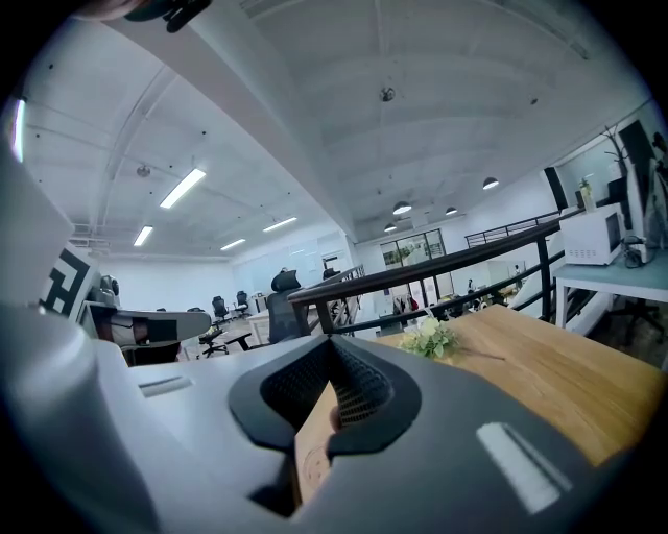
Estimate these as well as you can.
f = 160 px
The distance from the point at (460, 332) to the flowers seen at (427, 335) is 0.17 m.
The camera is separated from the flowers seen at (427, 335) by 0.43 m.
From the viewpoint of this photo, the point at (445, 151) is 3.49 m away.
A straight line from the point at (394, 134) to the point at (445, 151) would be 2.05 m long.
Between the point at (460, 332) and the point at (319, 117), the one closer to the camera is the point at (460, 332).
